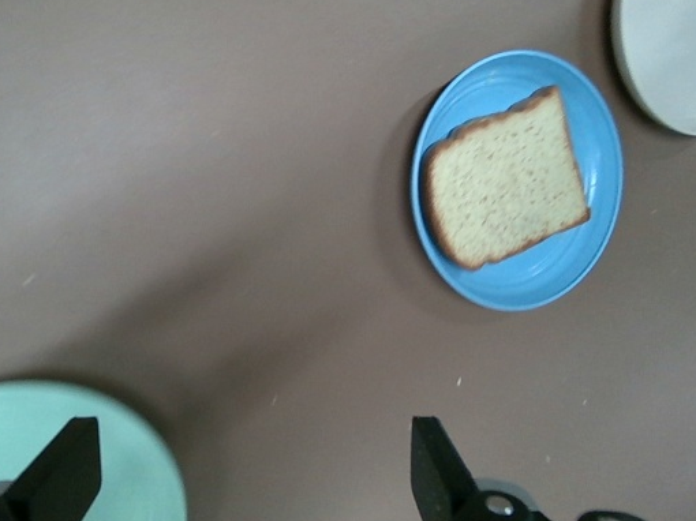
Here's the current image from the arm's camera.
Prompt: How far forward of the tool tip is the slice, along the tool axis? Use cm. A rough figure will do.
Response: 24

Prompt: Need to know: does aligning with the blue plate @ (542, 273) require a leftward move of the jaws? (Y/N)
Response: N.

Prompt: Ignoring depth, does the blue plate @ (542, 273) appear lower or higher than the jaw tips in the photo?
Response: Higher.

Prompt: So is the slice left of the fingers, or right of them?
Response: right

